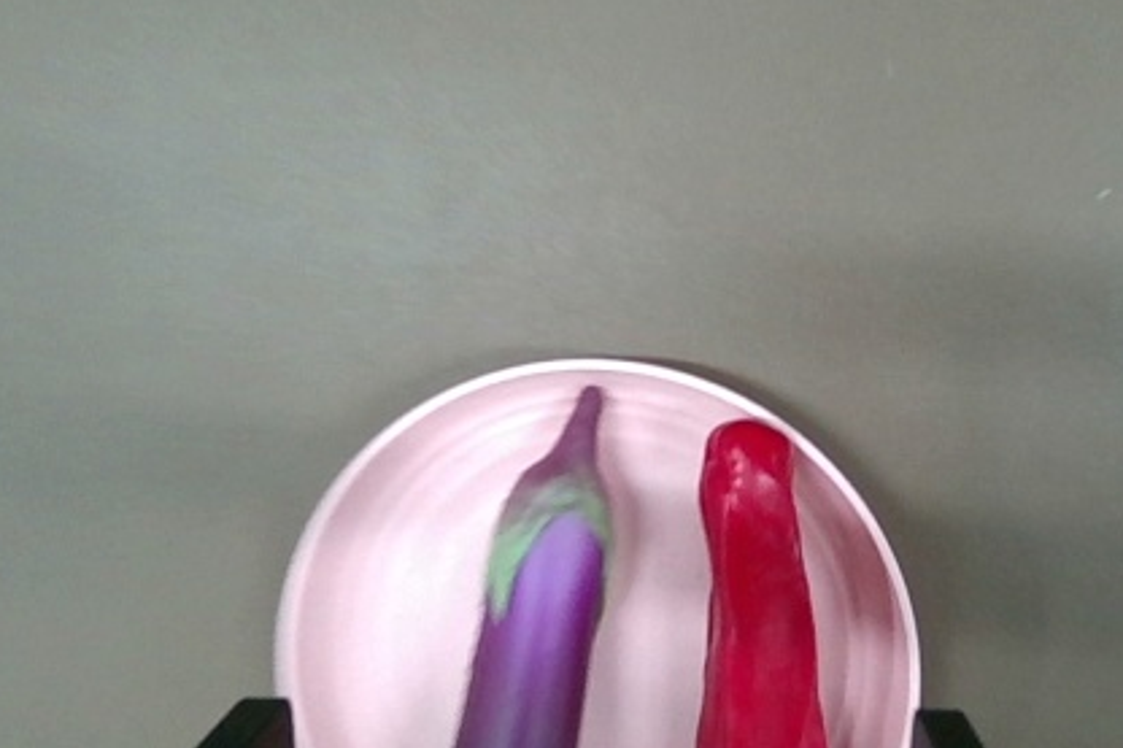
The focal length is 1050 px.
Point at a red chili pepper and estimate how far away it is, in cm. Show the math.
Position in the image: (765, 644)
Edge pixels: (700, 715), (824, 715)
Apparent size = 824 - 700 = 124 px
Real size ~ 3.6 cm
Distance from the camera = focal length * real size / apparent size = 1050 * 3.6 / 124 = 30.5 cm
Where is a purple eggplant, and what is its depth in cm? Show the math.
Position in the image: (527, 741)
Edge pixels: (468, 695), (580, 725)
Apparent size = sqrt((580 - 468)**2 + (725 - 695)**2) = 116 px
Real size ~ 3.4 cm
Distance from the camera = focal length * real size / apparent size = 1050 * 3.4 / 116 = 30.8 cm
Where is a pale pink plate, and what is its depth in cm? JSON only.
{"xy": [379, 633], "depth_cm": 34.3}
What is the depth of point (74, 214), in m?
0.34
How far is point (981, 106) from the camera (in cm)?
31.8
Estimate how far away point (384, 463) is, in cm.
32.3
